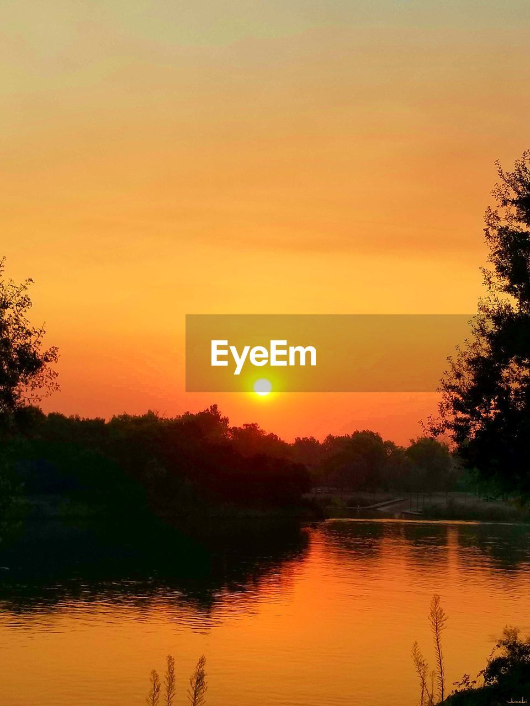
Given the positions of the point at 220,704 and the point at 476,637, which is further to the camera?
the point at 476,637

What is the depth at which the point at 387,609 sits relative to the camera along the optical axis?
56.4 m

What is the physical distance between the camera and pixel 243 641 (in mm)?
44844

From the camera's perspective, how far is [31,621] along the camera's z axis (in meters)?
49.1

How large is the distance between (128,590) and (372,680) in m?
28.6

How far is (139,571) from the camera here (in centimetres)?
7281

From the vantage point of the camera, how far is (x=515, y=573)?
75.7 meters

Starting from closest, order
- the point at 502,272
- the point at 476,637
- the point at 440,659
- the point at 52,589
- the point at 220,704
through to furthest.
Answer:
the point at 440,659 < the point at 220,704 < the point at 502,272 < the point at 476,637 < the point at 52,589

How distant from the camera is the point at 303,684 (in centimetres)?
3597

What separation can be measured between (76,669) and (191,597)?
2216 cm

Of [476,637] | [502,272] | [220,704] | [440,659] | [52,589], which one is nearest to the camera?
[440,659]

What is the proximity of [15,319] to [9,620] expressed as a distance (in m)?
20.2

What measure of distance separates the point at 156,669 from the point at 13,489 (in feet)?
32.9

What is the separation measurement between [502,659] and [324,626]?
67.5 ft

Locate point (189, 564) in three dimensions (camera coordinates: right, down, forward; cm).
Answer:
(-672, 1873, 7869)

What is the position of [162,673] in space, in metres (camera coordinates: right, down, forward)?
(-4.33, 13.50, 37.41)

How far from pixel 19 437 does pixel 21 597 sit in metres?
22.7

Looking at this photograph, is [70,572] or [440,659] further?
[70,572]

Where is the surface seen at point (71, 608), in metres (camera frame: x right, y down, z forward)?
(-11.80, 15.56, 54.22)

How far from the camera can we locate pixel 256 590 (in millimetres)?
64062

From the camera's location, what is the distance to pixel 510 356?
3744 centimetres

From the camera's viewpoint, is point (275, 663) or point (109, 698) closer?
point (109, 698)

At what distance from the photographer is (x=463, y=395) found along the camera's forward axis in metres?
39.2
